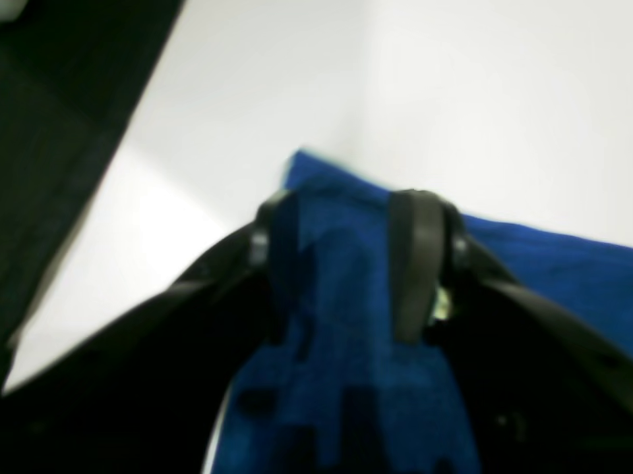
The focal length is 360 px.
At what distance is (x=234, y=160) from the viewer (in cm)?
15.0

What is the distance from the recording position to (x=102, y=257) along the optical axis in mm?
137

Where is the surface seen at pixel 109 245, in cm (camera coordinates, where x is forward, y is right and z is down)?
(13.8, -7.3, 0.3)

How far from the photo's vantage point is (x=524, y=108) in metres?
0.17

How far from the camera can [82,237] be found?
0.453ft

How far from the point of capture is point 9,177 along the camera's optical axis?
0.464 feet

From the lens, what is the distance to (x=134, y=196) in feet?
0.47

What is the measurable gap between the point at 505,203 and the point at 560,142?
0.157 ft

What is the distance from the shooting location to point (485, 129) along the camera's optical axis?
0.16 m

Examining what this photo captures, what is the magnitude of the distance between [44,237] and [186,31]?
10.3 centimetres

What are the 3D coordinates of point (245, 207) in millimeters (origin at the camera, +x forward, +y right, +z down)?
(144, -27, -11)

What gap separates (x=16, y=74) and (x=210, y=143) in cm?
7.9

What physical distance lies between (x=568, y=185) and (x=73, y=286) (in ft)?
0.68

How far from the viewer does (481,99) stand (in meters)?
0.17

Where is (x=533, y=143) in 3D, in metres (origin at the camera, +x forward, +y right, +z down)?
(0.160, 0.104, -0.045)

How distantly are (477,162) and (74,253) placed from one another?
16.4 centimetres

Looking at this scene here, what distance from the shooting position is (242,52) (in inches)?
6.50
